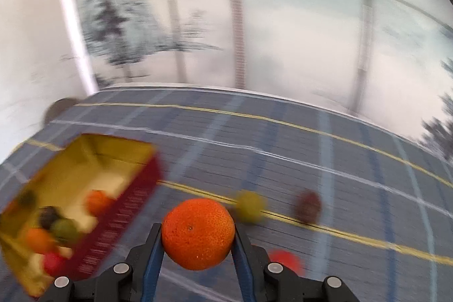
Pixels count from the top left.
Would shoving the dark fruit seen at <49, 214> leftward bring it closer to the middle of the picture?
No

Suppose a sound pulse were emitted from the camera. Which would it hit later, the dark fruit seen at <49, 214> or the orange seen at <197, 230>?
The dark fruit

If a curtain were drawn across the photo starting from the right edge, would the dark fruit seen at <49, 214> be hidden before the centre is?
No

